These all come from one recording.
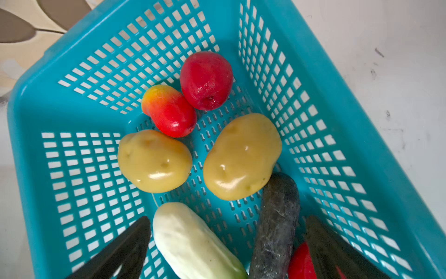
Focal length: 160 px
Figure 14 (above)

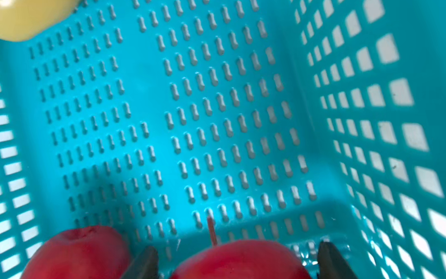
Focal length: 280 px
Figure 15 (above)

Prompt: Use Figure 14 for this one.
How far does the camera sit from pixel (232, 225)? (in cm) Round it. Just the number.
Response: 20

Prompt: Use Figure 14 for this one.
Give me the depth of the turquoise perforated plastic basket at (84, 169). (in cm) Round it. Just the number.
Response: 18

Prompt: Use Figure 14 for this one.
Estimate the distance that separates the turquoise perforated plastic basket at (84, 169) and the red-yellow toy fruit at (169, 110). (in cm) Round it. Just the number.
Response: 11

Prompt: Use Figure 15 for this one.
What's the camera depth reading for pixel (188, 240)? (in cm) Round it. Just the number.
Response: 19

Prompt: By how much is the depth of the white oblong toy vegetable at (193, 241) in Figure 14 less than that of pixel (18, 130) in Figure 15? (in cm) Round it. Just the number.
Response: 5

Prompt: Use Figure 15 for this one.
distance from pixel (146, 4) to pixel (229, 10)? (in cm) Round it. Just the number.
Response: 6

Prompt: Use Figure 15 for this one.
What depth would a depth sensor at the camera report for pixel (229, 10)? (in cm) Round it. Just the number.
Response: 16

